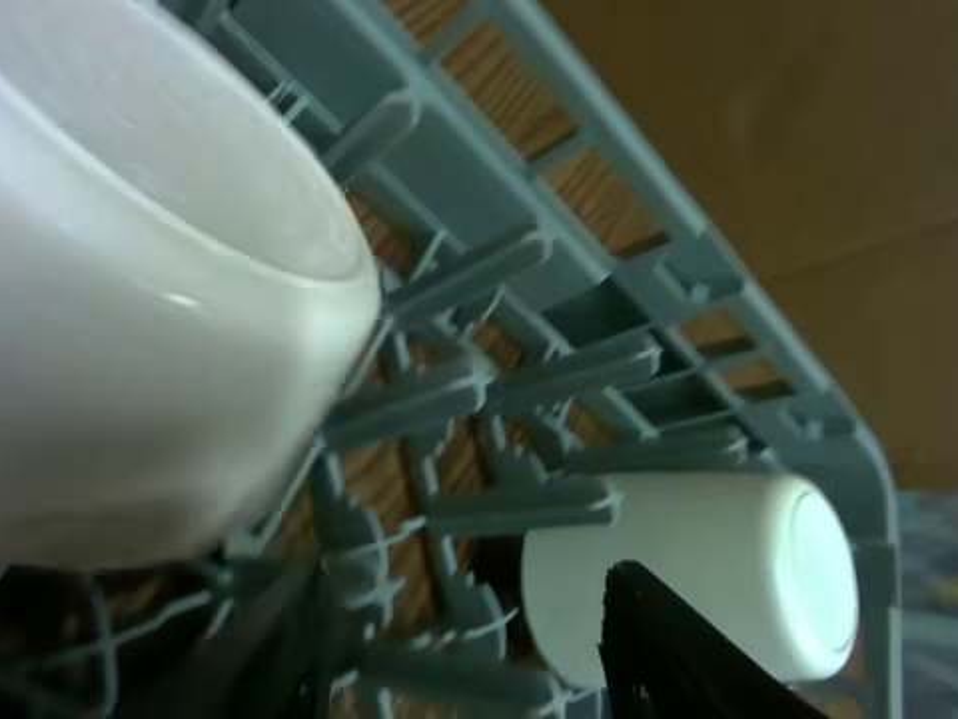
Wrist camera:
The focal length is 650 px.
How far forward must the end effector still travel before its fingertips draw even with the white cup (millimetres)? Answer in JSON.
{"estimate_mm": 75}
Is the target, the white cup, left or right of where the fingers are? Answer in JSON.
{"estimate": "right"}
